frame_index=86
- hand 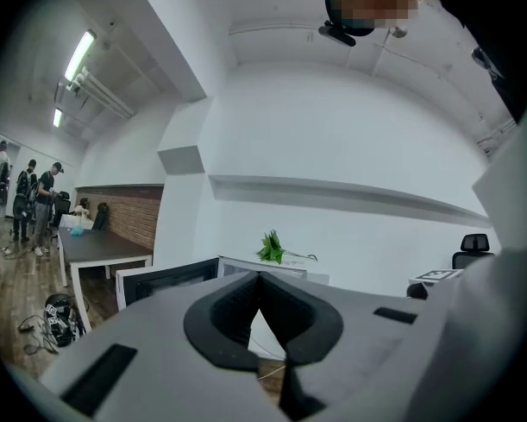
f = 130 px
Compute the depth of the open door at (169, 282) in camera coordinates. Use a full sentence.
The picture puts the open door at (169, 282) at a depth of 27.0 centimeters.

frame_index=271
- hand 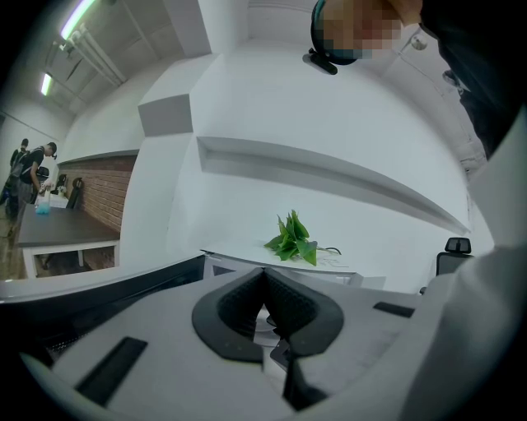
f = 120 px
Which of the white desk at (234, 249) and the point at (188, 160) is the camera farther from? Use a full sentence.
Ranking the white desk at (234, 249) and the point at (188, 160) by depth, the farther comes out as the point at (188, 160).

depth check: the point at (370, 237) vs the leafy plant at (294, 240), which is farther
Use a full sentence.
Depth comparison of the point at (370, 237) and the leafy plant at (294, 240): the farther is the point at (370, 237).

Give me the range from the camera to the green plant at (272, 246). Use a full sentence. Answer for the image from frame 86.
The z-distance from the camera to the green plant at (272, 246) is 53.2 centimeters.

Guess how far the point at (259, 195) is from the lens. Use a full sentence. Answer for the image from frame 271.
The z-distance from the camera to the point at (259, 195) is 70.3 centimeters.

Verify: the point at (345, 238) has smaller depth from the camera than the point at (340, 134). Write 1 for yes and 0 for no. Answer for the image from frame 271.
0

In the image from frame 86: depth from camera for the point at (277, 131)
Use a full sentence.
From the lens, the point at (277, 131) is about 85.2 centimeters away.

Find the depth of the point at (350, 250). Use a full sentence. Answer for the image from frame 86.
Seen from the camera, the point at (350, 250) lies at a depth of 82.1 centimeters.

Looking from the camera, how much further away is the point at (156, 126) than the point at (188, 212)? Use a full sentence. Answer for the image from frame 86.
The distance from the camera to the point at (156, 126) exceeds that to the point at (188, 212) by 34.5 centimeters.

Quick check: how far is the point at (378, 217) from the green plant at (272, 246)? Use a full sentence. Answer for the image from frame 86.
The estimated distance from the green plant at (272, 246) to the point at (378, 217) is 90.4 centimeters.

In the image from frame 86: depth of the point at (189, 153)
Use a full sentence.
As far as I can tell, the point at (189, 153) is 75.7 centimeters from the camera.

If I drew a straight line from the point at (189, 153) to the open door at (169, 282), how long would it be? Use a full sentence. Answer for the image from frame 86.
The point at (189, 153) and the open door at (169, 282) are 79.7 centimeters apart.

